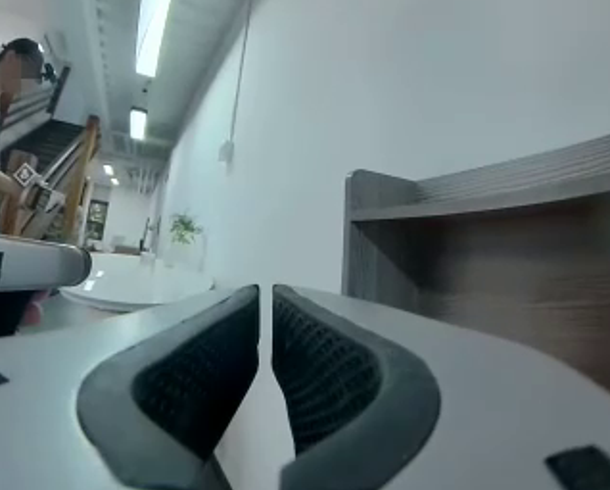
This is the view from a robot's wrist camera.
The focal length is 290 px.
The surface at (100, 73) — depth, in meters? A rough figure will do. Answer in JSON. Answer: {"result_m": 2.21}
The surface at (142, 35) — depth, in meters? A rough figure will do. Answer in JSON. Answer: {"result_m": 1.39}
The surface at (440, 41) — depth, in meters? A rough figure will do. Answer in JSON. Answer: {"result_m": 0.36}
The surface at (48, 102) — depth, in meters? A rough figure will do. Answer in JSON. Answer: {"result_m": 3.64}
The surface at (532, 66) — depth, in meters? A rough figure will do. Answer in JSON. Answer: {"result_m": 0.26}
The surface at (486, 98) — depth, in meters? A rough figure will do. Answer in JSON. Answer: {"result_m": 0.32}
